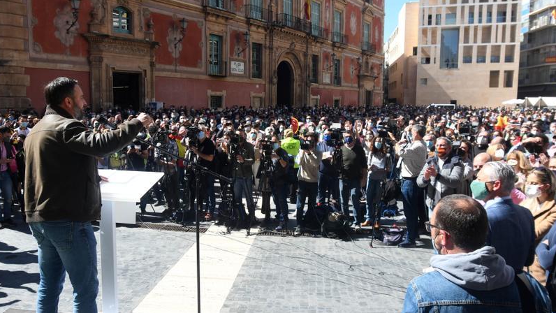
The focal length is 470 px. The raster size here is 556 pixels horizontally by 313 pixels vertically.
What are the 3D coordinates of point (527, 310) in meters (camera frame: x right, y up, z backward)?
(1.02, -0.63, -1.88)

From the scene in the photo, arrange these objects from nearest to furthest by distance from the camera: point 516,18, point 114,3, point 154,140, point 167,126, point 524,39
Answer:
point 154,140
point 167,126
point 114,3
point 516,18
point 524,39

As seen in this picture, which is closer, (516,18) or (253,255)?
(253,255)

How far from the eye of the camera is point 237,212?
8624mm

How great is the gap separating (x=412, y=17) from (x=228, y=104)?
47.7m

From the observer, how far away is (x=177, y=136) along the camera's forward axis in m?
10.6

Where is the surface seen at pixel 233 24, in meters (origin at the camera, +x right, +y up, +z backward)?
(-2.56, 7.64, -27.89)

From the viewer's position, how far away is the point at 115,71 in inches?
838

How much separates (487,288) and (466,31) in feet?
214

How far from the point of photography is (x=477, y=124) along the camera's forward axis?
63.1 feet

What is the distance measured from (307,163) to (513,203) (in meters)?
4.89

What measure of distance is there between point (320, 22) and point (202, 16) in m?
14.1

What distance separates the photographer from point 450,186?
262 inches

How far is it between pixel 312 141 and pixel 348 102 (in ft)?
113

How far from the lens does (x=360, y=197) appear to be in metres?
8.57

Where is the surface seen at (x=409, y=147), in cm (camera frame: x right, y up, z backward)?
(215, 15, -767)

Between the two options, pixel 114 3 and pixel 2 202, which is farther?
pixel 114 3

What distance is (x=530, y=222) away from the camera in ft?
11.7

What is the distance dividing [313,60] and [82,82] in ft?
67.1

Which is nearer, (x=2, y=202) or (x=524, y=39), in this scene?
(x=2, y=202)

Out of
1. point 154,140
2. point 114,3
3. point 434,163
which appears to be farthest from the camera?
point 114,3

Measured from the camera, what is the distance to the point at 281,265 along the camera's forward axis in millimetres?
6479

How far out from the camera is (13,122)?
12821 mm
